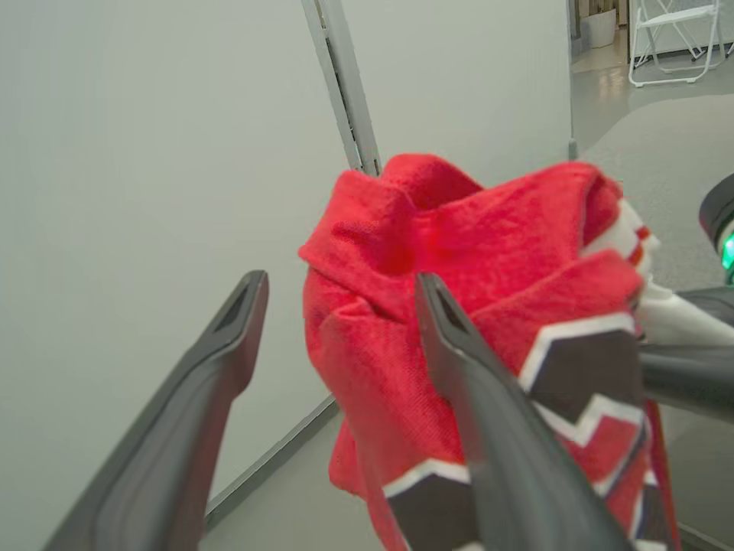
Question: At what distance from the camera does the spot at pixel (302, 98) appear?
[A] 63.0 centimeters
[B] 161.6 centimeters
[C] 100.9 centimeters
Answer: A

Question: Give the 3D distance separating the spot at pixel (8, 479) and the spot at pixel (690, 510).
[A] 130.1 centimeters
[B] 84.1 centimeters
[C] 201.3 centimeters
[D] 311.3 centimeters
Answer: B

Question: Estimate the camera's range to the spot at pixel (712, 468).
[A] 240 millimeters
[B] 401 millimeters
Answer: B

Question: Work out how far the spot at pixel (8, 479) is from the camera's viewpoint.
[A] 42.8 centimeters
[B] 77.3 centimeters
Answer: A

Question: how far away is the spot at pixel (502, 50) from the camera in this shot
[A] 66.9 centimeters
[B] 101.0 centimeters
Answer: B

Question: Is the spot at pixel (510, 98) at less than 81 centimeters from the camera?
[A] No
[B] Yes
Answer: A

